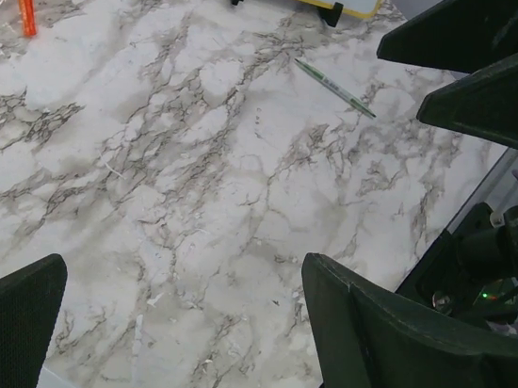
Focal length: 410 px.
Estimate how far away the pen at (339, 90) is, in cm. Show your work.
Real size ≈ 13.8 cm
Opposite edges: (295, 58), (375, 117)
Apparent size = sqrt((375 - 295)^2 + (117 - 58)^2) = 99 px
Depth = focal length * real size / apparent size = 410 * 13.8 / 99 = 57.2 cm
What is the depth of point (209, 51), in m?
0.502
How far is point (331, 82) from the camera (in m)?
0.556
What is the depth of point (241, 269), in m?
0.425
